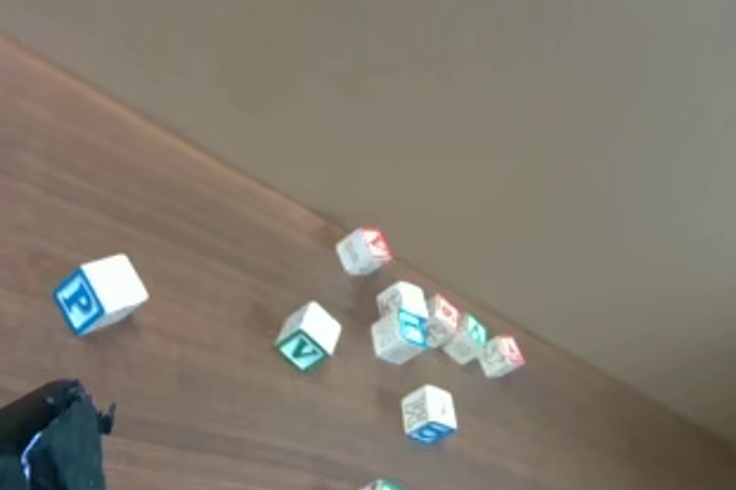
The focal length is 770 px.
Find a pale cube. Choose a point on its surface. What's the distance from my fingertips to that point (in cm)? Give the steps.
Where the fingertips would meet: at (470, 421), depth ≈ 9.5 cm
Pale cube: at (100, 297), depth ≈ 40.3 cm
Forward = object depth - fingertip depth = 40.3 - 9.5 = 30.8 cm
Right of the fingertips ≈ -19.8 cm
Down from the fingertips ≈ 4.4 cm
Total distance = sqrt(forward^2 + right^2 + down^2) = sqrt(30.8^2 + (-19.8)^2 + 4.4^2) = 36.9 cm
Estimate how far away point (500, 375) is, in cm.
73.9
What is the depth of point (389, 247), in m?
0.707
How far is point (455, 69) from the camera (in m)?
0.578
